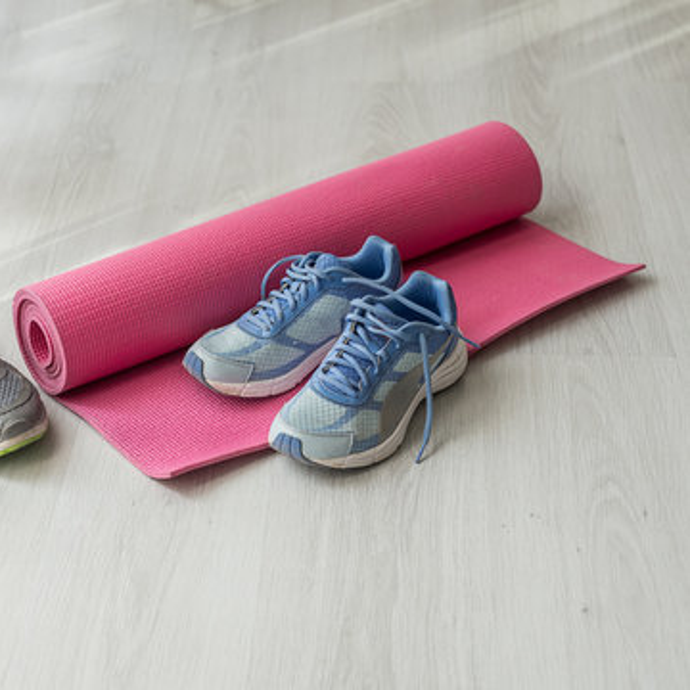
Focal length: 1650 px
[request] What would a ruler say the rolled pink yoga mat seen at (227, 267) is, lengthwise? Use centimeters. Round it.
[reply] close to 55 cm
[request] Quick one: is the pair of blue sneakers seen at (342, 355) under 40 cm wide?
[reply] yes
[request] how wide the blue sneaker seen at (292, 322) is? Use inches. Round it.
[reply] It measures about 4 in.
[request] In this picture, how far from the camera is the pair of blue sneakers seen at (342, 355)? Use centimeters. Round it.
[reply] It's roughly 160 cm from the lens.
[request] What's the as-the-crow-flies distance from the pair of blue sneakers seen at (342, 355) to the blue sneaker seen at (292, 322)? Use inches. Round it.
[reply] Approximately 3 in.
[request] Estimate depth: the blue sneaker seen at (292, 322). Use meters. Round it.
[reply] Roughly 1.65 m.
